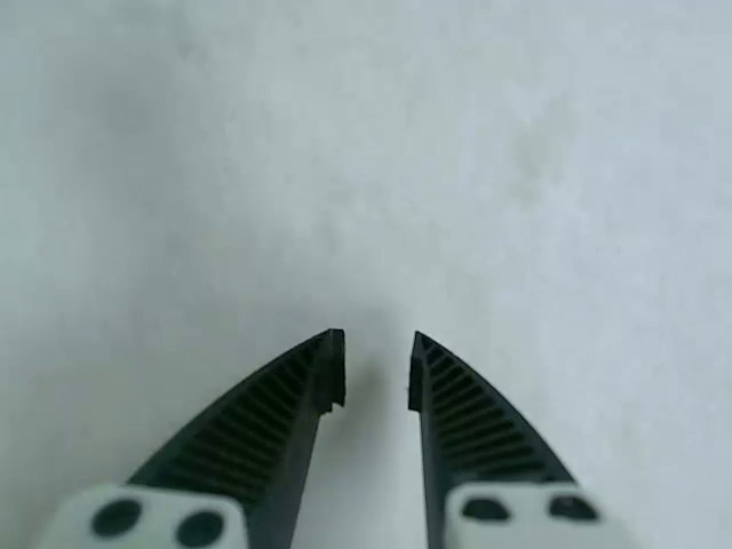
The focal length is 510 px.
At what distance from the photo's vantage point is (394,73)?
0.15 meters

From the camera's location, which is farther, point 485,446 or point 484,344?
point 484,344

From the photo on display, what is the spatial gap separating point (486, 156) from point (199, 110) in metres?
0.09

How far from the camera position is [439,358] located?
11.8 cm

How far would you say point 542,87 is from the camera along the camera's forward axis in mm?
148

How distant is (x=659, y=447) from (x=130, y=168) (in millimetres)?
165

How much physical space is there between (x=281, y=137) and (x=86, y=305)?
0.07 meters

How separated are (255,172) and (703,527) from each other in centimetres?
15.3

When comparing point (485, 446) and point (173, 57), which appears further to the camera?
point (173, 57)

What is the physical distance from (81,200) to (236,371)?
0.07m

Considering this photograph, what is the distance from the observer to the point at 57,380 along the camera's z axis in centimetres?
14.5

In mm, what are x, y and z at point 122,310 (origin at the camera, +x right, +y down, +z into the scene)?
(-72, 10, 147)

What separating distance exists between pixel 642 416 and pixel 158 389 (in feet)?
0.43

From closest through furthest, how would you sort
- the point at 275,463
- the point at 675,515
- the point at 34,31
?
1. the point at 275,463
2. the point at 675,515
3. the point at 34,31

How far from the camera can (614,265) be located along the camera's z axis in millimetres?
141

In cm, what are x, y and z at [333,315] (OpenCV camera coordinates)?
(-1.2, 1.1, 14.4)

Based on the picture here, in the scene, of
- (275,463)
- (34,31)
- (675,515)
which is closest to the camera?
(275,463)

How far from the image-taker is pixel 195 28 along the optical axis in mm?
155

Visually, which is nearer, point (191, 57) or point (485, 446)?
point (485, 446)

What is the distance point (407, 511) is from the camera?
0.14 m

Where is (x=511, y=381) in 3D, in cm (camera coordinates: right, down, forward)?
(3.7, 2.9, 13.9)

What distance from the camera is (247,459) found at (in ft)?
0.29

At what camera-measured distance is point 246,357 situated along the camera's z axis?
14.3 centimetres
